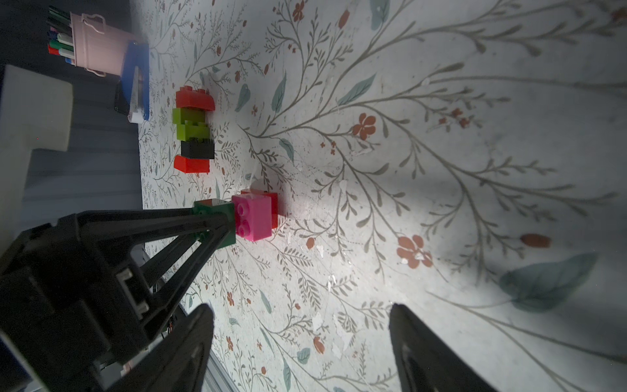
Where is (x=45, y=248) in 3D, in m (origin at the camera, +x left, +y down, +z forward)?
(0.116, 0.024, 0.099)

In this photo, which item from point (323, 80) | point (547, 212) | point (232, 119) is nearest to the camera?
point (547, 212)

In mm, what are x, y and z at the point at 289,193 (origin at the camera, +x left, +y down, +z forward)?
(12, 1, 196)

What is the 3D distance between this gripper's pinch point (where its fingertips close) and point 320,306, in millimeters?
94

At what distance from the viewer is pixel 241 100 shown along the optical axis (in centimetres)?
24.0

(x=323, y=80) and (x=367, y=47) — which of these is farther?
(x=323, y=80)

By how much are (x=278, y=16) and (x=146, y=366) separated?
8.98 inches

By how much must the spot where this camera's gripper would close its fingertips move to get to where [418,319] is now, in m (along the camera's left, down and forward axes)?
(-0.041, -0.007, -0.015)

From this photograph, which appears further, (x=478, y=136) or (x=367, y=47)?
(x=367, y=47)

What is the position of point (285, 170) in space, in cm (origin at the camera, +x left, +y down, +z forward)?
(1.7, -1.8, 19.8)

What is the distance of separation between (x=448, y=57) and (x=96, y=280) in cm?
20.2

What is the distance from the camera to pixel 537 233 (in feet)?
0.30

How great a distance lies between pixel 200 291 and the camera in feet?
1.21

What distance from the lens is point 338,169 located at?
0.16 meters

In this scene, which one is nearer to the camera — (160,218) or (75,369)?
(75,369)

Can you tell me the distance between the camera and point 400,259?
131 millimetres

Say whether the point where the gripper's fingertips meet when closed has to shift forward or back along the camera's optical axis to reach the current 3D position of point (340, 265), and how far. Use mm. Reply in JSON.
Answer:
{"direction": "forward", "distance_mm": 68}

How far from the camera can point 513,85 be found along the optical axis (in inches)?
3.64

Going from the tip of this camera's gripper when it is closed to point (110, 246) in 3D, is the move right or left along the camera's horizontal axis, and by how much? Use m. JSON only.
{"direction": "left", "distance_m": 0.102}

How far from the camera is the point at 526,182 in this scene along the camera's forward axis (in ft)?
0.30

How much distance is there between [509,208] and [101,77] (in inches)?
31.65

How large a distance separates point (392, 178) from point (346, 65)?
3.04 inches

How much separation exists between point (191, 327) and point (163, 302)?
0.209 feet

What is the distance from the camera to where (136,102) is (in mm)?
493

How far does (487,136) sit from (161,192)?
568 mm

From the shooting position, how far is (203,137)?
29.3 cm

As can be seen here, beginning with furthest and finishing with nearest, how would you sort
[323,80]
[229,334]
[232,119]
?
[229,334]
[232,119]
[323,80]
